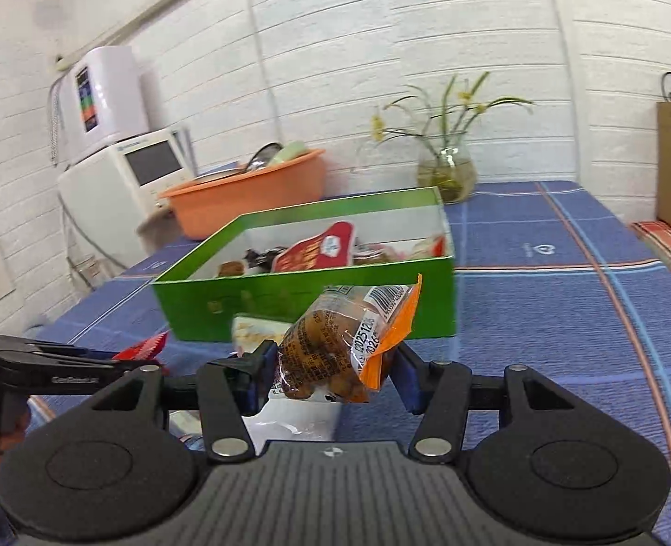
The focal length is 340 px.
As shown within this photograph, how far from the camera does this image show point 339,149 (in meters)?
0.744

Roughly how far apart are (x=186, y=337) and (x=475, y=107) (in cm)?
54.1

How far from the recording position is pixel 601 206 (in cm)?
42.6

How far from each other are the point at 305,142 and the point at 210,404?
30.18 inches

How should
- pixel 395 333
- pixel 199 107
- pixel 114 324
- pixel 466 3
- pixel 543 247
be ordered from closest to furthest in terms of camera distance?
pixel 395 333
pixel 543 247
pixel 114 324
pixel 466 3
pixel 199 107

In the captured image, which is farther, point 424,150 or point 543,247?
point 424,150

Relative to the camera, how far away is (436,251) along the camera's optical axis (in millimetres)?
260

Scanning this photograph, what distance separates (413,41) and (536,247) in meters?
0.491

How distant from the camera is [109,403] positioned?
0.066 meters

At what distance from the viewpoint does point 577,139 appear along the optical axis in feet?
1.756

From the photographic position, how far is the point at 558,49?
1.535 ft

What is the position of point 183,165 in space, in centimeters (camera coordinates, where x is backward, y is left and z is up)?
(-86.3, 42.1, 29.4)

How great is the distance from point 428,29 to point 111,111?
2.542 feet

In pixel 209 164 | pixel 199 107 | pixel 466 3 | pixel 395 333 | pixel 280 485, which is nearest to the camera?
pixel 280 485

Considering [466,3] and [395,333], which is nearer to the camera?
[395,333]

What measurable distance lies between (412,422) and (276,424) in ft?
0.268

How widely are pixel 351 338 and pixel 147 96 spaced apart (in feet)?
3.537

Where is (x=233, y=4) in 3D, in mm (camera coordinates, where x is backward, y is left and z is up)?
(-638, 253, 658)

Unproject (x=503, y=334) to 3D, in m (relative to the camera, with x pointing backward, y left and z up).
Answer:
(-0.247, -0.132, -0.049)

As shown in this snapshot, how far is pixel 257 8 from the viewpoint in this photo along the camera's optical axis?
0.630 m

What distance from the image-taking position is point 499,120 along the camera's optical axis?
1.938 feet

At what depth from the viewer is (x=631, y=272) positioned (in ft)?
0.858
